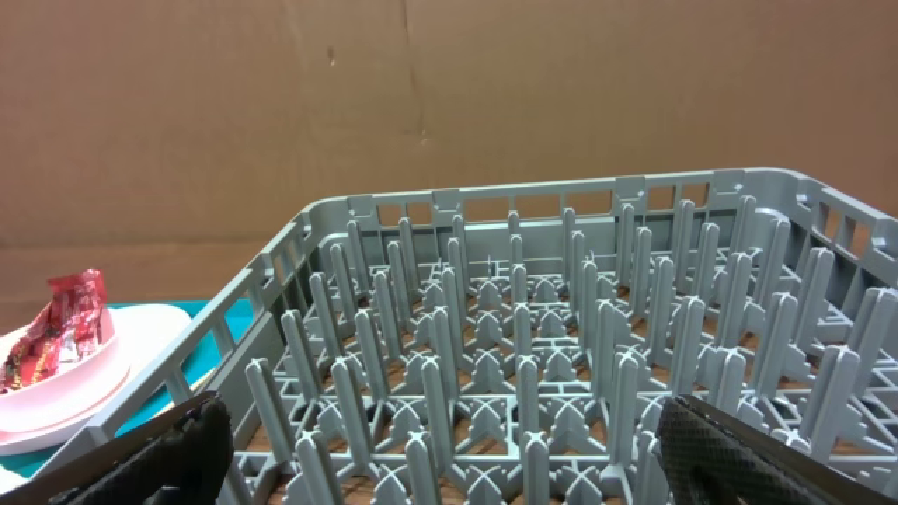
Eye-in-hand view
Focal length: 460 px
[request] What's the approach distance from the fingertips to the dish rack at (469, 348)? [metres] Roughly is fine.
[reply] Roughly 0.24 metres.
[request] The dish rack at (469, 348), left or right of the fingertips, and how much? [metres] Roughly is fine.
[reply] 0.02 metres to the right.
